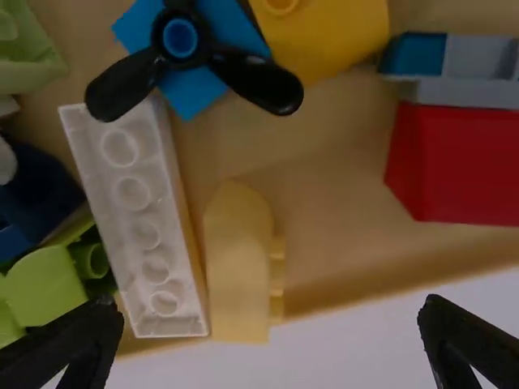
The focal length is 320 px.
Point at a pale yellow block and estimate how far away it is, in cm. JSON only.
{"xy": [238, 223], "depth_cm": 9.5}
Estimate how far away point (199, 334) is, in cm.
13.2
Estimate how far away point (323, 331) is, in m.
0.147
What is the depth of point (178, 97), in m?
0.092
